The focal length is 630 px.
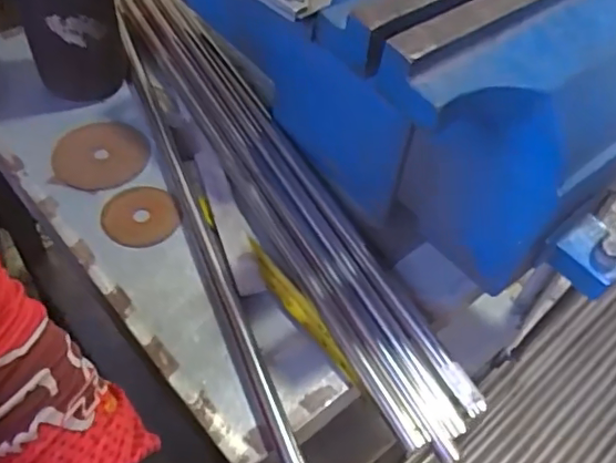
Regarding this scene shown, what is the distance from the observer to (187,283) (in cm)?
55.8

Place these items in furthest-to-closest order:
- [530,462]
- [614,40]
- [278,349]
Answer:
[530,462] → [278,349] → [614,40]

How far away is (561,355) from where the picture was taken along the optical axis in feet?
3.587

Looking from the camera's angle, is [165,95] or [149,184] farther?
[165,95]

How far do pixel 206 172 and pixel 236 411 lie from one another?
0.253 meters

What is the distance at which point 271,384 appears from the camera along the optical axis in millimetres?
498

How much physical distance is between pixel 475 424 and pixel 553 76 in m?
0.752

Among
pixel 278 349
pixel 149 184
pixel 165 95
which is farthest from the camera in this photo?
pixel 165 95

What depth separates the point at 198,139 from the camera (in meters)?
0.648

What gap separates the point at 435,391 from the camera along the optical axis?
19.37 inches

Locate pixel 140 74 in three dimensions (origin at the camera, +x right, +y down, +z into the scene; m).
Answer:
(-0.189, -0.176, 0.709)

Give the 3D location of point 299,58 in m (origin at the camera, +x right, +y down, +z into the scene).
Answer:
(-0.007, -0.152, 0.553)

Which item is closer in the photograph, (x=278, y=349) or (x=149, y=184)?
(x=278, y=349)

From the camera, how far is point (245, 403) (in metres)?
0.492

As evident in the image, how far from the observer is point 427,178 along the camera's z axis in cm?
51.8

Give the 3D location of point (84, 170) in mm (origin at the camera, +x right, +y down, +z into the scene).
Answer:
(-222, -61, 625)

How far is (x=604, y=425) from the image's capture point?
102.9 cm

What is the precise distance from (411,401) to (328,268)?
13.9 centimetres

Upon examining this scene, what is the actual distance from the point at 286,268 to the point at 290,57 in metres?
0.190

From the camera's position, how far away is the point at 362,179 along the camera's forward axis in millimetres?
581

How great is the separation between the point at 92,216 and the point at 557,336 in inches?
33.67

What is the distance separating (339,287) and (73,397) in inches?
9.47

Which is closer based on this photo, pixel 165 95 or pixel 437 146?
pixel 437 146
